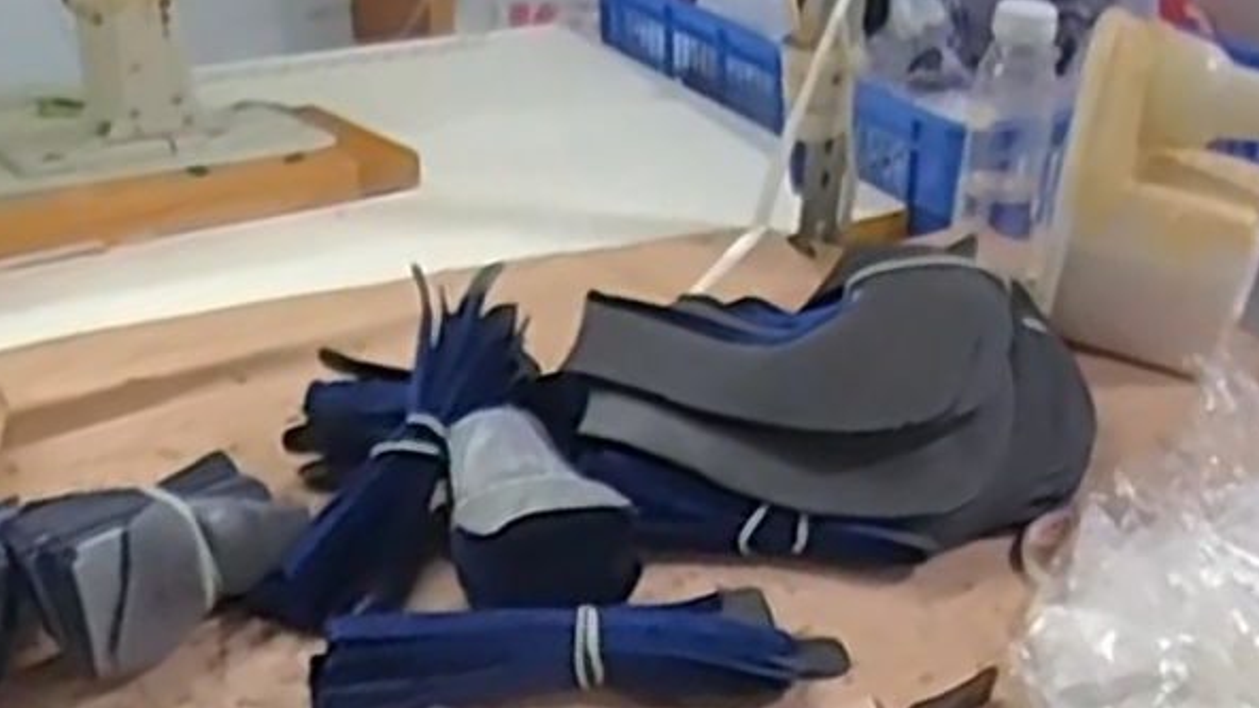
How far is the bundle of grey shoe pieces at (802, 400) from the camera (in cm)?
79.8
